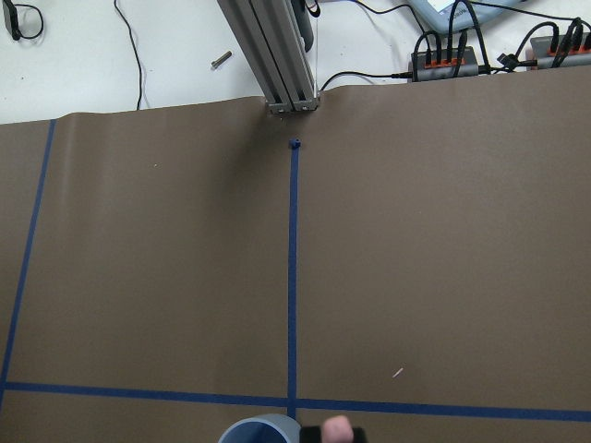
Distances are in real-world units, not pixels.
distance from point [91, 304] to point [230, 350]: 21 centimetres
camera range to point [256, 199]: 57 centimetres
aluminium post visible: Yes
